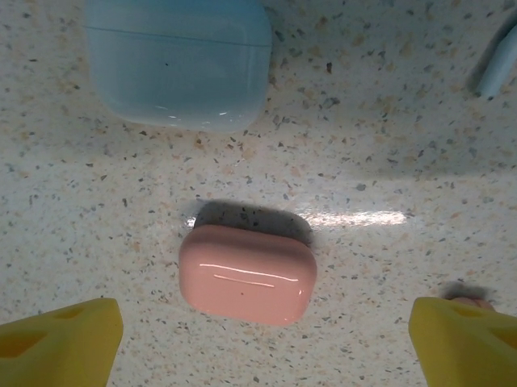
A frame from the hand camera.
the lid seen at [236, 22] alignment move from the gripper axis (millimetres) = left: 8, up: 77
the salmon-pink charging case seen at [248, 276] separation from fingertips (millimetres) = 37
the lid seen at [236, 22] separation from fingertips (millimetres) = 85
